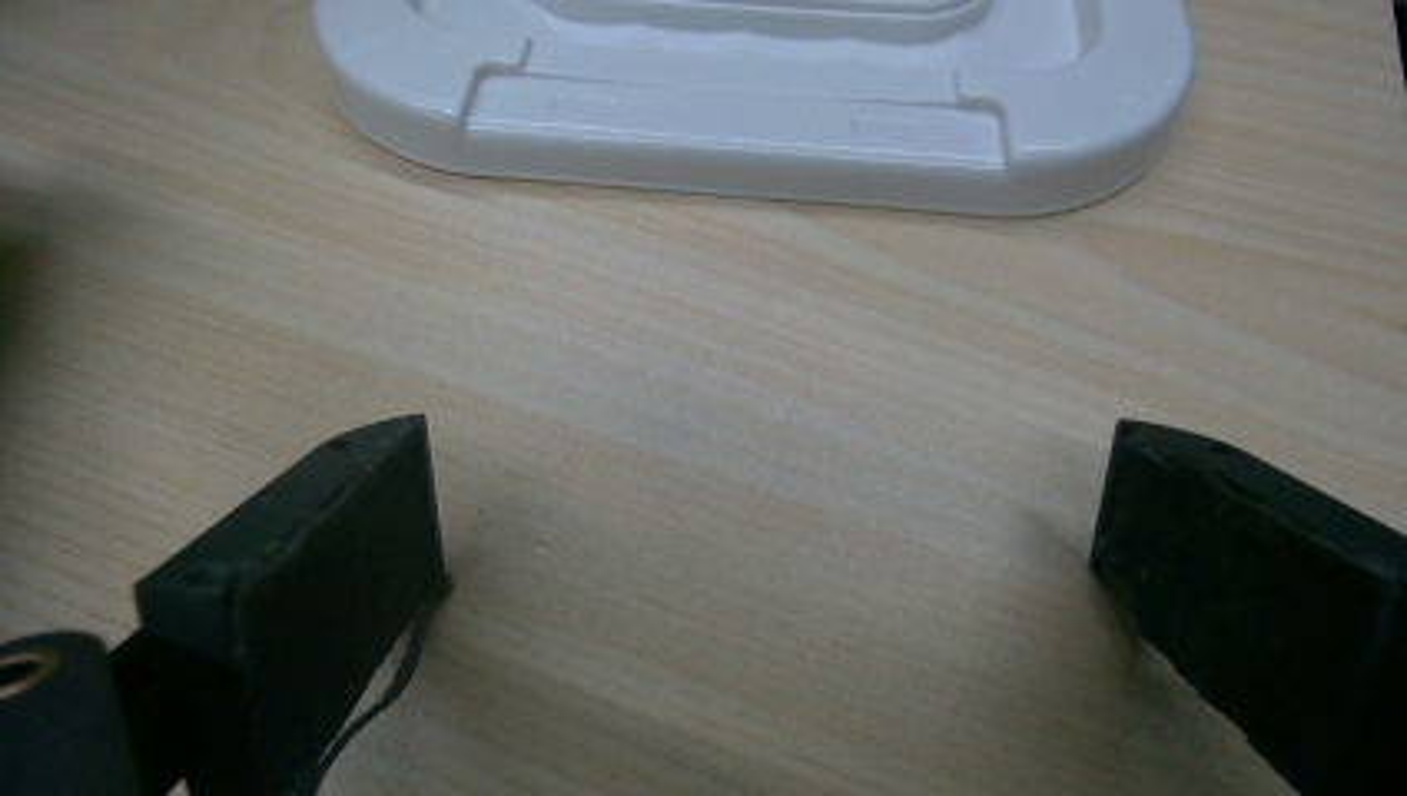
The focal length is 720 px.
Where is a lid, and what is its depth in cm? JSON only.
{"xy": [764, 114], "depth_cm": 12.8}
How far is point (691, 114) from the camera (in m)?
0.128
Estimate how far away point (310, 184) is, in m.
0.131
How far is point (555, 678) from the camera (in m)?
0.092
